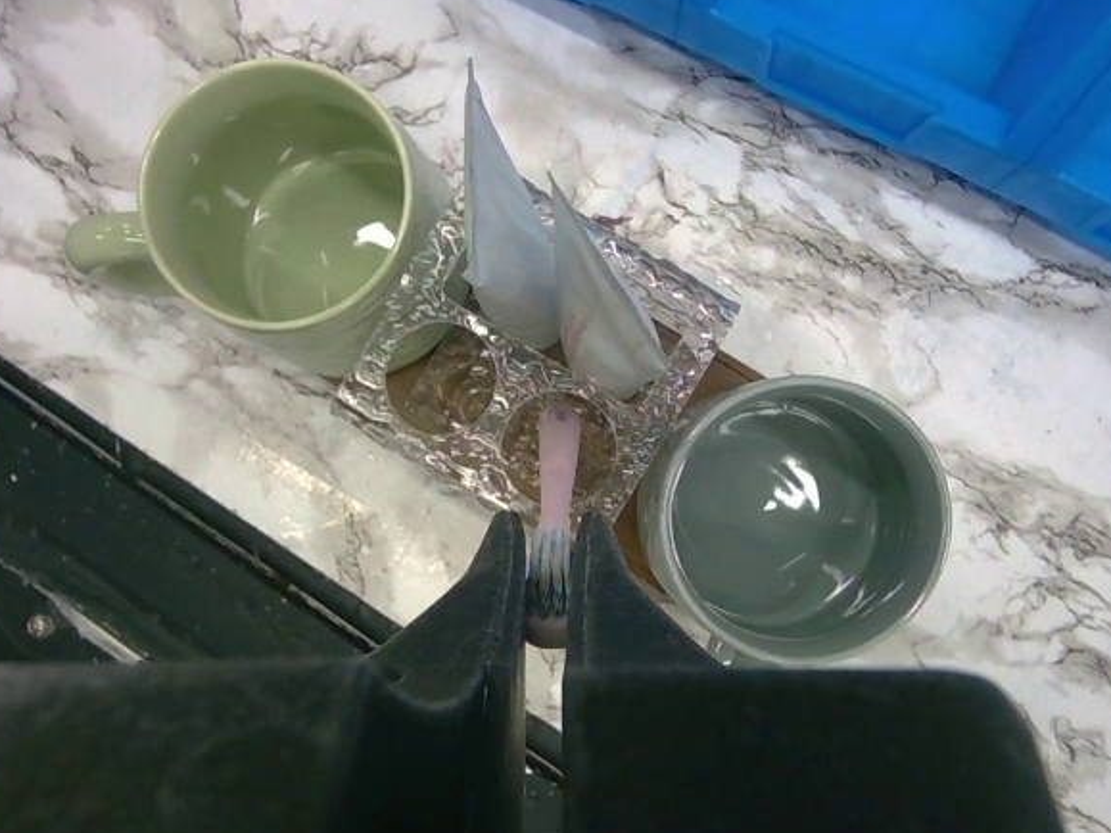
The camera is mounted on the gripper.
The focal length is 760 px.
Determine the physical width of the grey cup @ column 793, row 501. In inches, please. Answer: 3.7 inches wide.
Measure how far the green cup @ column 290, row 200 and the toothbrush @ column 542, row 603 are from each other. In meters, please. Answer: That's roughly 0.263 meters.
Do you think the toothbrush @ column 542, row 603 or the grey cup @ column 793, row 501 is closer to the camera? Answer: The toothbrush is nearer the lens.
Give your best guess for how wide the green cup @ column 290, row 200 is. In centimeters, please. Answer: 9.3 centimeters, roughly.
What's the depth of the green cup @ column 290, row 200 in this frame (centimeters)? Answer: I'd estimate 31.9 centimeters.
